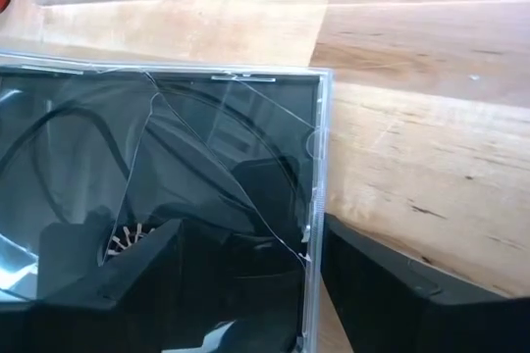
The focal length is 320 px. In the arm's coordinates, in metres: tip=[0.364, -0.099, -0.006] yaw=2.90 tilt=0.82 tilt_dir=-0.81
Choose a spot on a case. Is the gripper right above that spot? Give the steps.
Case: pixel (105, 148)
Going straight down, the gripper lands at: (253, 231)
Error right in the image ≈ -0.049 m
Error up in the image ≈ 0.030 m
Image right, in the arm's axes = (cos(yaw), sin(yaw)) = (cos(2.90), sin(2.90)) = (-0.971, 0.239)
Image up, in the arm's axes = (-sin(yaw), cos(yaw)) = (-0.239, -0.971)
Move = error right × image right + error up × image up = -0.049 × (-0.971, 0.239) + 0.030 × (-0.239, -0.971) = (0.040, -0.041) m
New position = tip + move = (0.364, -0.099) + (0.040, -0.041) = (0.404, -0.140) m
Length of the move = √(0.040² + (-0.041)²) = 0.057 m
Lined up (within 0.02 m)? 0.057 ≥ 0.02, so no
